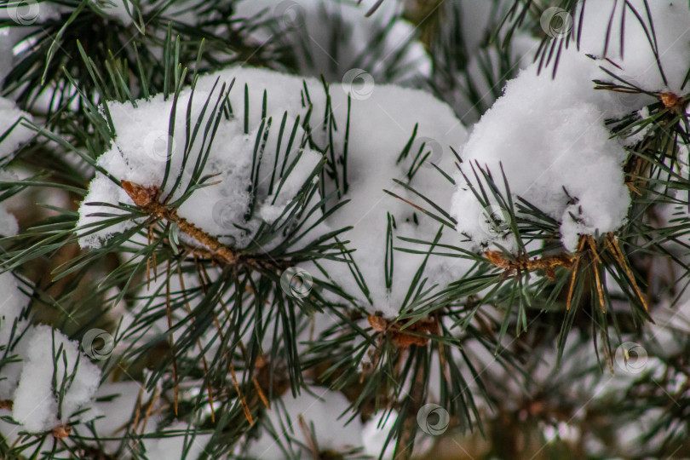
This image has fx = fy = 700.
real length of the brown twig at 405,333? Measure in mm. Just the number.
32
How wide do my fingers need to spread to hold the brown twig at 405,333? Measure in mm. Just the number.
12
